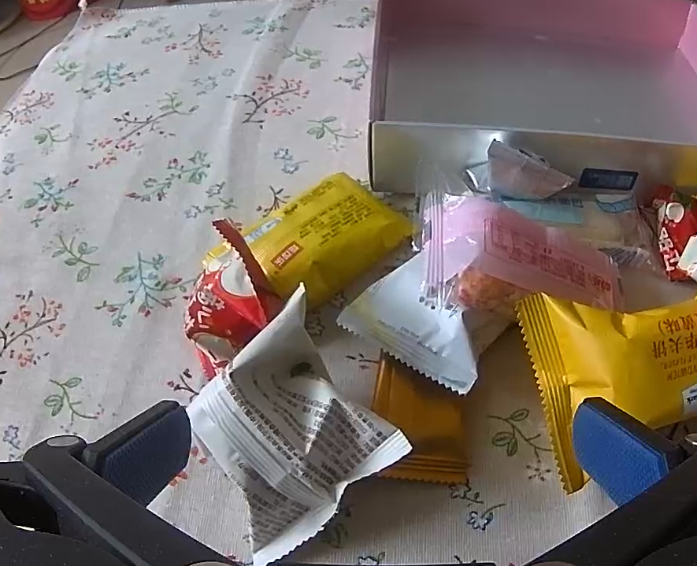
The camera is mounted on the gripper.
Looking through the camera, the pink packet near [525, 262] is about 8.5 in away.
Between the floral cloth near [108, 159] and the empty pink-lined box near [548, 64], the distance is 11.9 in.
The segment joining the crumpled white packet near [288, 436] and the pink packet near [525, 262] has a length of 4.2 in.
